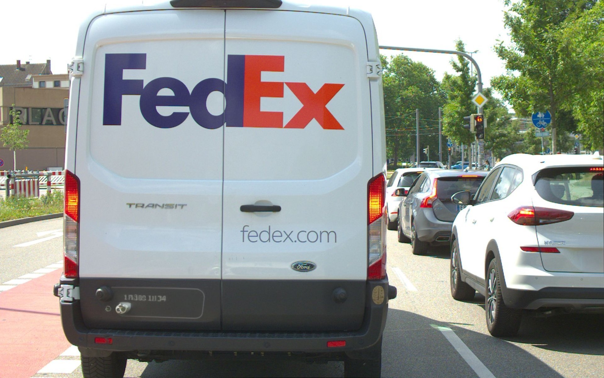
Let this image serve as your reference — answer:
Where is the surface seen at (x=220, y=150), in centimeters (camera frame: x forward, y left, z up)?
(628, 46, 20)

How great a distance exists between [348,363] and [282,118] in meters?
1.78

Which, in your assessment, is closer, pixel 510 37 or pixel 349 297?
pixel 349 297

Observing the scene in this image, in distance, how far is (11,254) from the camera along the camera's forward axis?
1755 centimetres

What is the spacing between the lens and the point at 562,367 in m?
8.32

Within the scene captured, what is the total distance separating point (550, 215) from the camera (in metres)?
9.00

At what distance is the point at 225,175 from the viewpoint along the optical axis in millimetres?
6240

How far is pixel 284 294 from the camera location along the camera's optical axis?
615 cm

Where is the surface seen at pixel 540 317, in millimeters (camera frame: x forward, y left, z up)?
(9427, -2102, -1150)

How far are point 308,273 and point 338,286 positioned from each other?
0.19 m

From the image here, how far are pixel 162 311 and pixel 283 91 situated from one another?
1.46 m

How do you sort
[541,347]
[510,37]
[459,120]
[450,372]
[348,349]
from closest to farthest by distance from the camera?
[348,349] < [450,372] < [541,347] < [510,37] < [459,120]

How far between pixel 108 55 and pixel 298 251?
5.28ft

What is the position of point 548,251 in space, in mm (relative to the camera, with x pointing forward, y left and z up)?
(8931, -2057, -543)

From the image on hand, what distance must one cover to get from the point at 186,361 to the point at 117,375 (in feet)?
1.66

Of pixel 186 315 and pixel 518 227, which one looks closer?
pixel 186 315

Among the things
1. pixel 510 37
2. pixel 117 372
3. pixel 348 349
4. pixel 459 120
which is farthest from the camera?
pixel 459 120

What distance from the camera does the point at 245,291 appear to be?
20.2ft

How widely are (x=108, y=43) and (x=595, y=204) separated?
608 centimetres

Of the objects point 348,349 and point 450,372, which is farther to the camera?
point 450,372

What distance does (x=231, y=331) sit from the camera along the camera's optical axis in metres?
6.17

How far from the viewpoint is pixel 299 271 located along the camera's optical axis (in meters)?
6.22

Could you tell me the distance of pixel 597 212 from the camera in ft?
29.1
